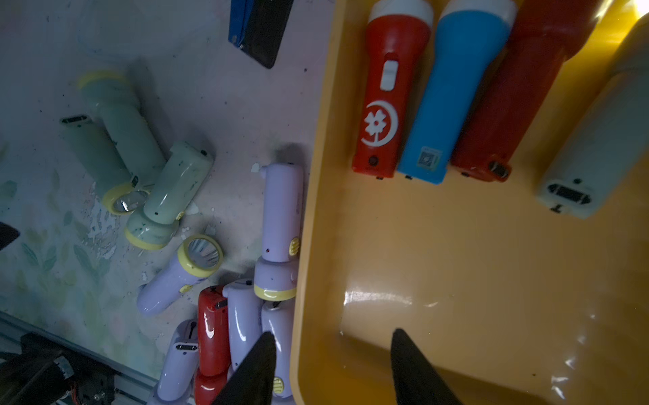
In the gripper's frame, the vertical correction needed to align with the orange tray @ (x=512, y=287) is 6 cm down.
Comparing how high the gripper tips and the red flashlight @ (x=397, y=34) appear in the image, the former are lower.
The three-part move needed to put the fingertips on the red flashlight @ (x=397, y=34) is 5 cm right, 12 cm up and 13 cm forward.
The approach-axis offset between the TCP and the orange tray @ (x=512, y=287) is 9 cm.
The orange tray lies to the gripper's right.
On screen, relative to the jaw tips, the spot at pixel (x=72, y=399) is lower.
